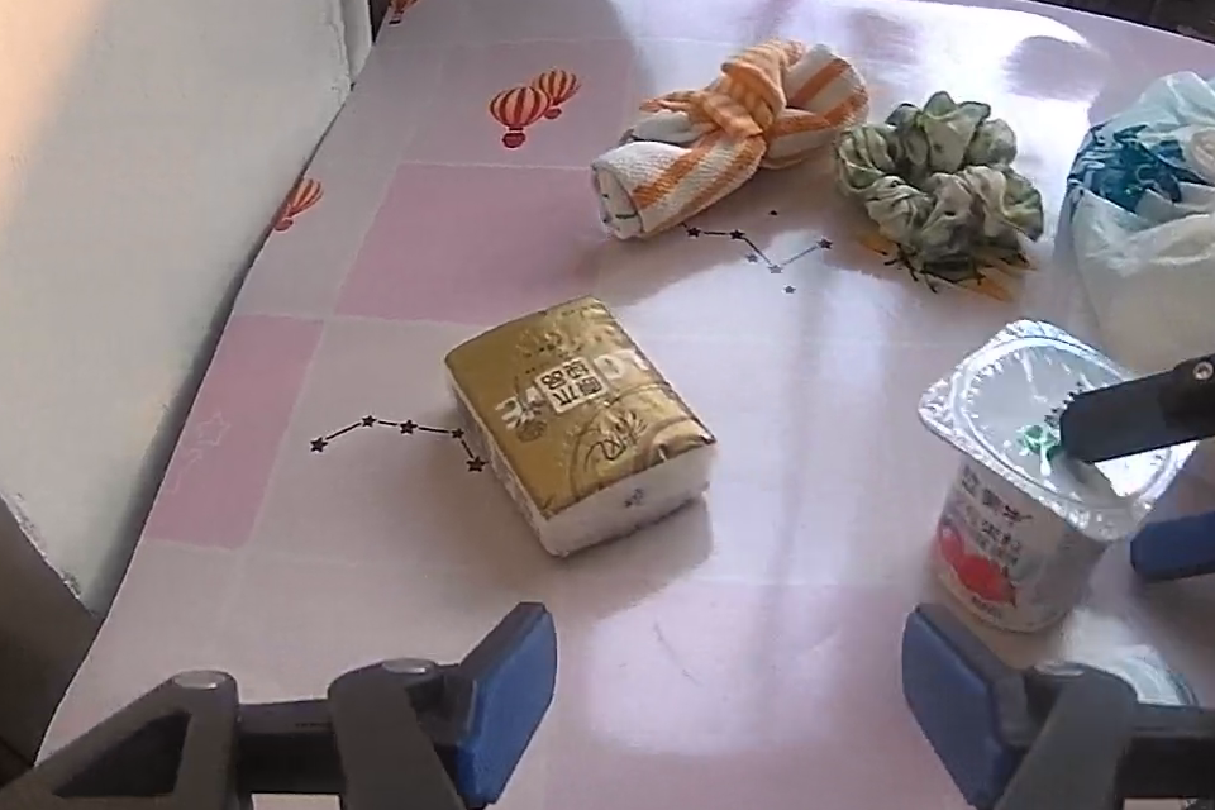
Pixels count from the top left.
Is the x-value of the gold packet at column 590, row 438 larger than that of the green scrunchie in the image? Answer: No
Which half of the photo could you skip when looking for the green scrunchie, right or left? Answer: Left
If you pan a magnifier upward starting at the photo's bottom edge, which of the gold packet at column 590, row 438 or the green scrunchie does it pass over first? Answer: The gold packet
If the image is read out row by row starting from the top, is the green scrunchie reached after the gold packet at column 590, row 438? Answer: No
